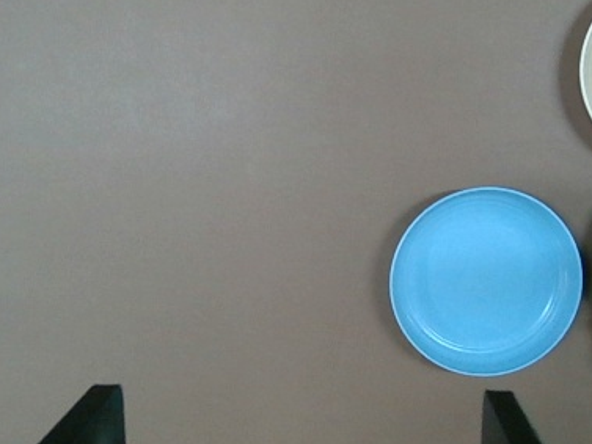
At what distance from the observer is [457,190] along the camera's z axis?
627mm

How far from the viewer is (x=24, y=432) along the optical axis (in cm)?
70.3

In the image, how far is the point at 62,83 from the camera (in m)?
0.643

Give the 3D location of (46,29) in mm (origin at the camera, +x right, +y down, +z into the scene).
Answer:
(-257, -200, 636)

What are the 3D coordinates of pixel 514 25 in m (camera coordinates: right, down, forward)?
(0.223, -0.201, 0.597)

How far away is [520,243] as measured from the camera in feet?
2.031

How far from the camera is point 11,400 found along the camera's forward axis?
699 mm

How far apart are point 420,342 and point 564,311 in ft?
0.502

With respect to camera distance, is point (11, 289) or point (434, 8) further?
point (11, 289)

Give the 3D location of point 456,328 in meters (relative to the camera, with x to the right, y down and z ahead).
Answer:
(0.170, 0.113, 0.639)

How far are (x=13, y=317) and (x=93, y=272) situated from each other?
0.103m

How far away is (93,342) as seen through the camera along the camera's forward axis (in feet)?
2.236

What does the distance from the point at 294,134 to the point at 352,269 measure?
155 mm

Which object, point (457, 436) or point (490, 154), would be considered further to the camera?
point (457, 436)

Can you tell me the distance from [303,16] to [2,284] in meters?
0.430

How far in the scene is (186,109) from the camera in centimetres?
63.7

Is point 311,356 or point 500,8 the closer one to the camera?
point 500,8

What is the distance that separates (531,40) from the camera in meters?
0.597

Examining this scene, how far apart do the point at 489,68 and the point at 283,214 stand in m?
0.261

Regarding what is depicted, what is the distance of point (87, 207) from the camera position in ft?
2.166

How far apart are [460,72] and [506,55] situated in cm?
5.0
